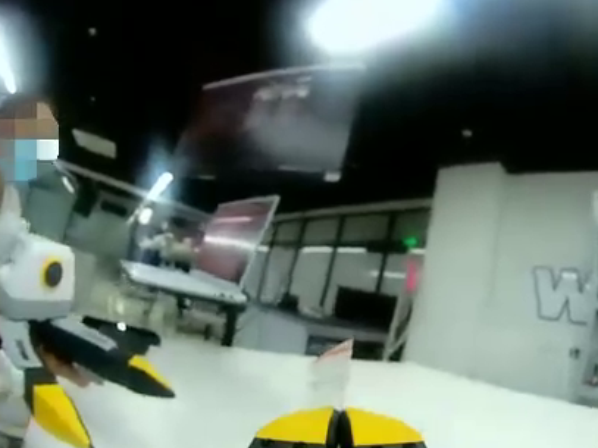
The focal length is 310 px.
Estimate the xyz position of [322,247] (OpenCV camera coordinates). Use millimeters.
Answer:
(366, 365, 4813)

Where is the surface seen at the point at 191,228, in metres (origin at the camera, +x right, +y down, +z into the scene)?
(-1.623, 0.035, 4.517)

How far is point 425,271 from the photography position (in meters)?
2.74

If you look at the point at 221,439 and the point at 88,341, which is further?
the point at 221,439

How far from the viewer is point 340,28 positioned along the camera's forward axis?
75.52 inches

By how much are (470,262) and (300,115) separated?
2.33 metres

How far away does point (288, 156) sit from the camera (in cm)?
73.2

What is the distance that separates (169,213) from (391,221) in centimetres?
323.4

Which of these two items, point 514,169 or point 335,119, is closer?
point 335,119

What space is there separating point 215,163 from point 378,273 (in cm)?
341.8

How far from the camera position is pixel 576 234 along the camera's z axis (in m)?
1.90

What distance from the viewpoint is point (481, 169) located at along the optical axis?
105.09 inches

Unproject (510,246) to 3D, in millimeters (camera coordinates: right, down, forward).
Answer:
(1929, 149, 2374)

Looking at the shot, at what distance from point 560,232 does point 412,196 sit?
2.06 meters

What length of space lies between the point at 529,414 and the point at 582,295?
7.008 ft

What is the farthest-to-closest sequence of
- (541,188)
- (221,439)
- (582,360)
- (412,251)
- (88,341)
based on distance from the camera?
(412,251) → (541,188) → (582,360) → (221,439) → (88,341)

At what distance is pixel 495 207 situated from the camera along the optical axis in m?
2.42

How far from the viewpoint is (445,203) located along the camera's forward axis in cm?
284.6

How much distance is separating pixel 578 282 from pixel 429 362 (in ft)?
4.98

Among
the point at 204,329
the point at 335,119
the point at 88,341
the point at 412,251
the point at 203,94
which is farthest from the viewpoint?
the point at 412,251

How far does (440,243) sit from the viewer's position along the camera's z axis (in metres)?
2.74

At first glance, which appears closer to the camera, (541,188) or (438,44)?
(438,44)

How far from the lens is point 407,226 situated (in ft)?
12.56
